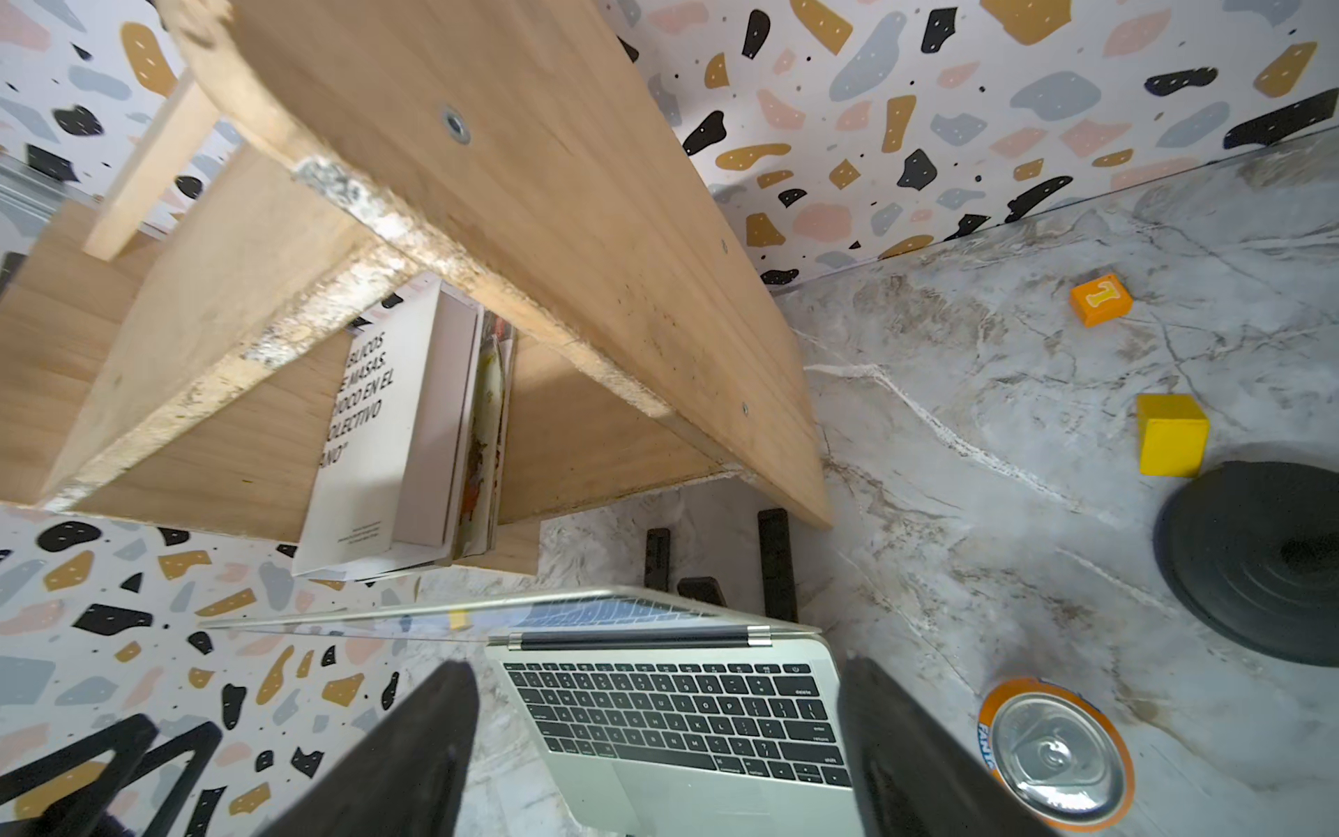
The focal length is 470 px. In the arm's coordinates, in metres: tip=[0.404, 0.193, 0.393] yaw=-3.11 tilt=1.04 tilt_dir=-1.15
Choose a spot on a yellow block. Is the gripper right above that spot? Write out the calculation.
Yellow block: pixel (1174, 423)
Where the gripper would land: (917, 674)
Gap right in the image ≈ 0.195 m
Gap up in the image ≈ 0.147 m
Image right, in the arm's axes = (cos(yaw), sin(yaw)) = (cos(-3.11), sin(-3.11)) = (-1.000, -0.032)
Image up, in the arm's axes = (-sin(yaw), cos(yaw)) = (0.032, -1.000)
Move = gap right · image right + gap up · image up = 0.195 · (-1.000, -0.032) + 0.147 · (0.032, -1.000) = (-0.190, -0.153) m
Target = tip + move = (0.404, 0.193) + (-0.190, -0.153) = (0.214, 0.040) m
Distance to move = √((-0.190)² + (-0.153)²) = 0.244 m
Lined up (within 0.02 m)? 0.244 ≥ 0.02, so no
